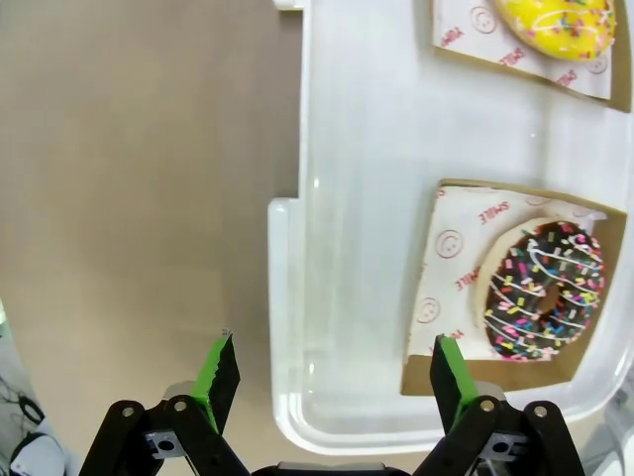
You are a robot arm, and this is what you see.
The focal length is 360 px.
Find the distance between the white tray at 298,328 and the camera. Use mm.
Answer: about 204 millimeters
Estimate how far the sprinkled chocolate donut at 545,290 lies from the tabletop at 130,198 in the physical scene. Use mm.
Answer: about 253 millimeters
Give the depth of the sprinkled chocolate donut at 545,290 relative to the camera. Use mm.
Answer: about 176 millimeters
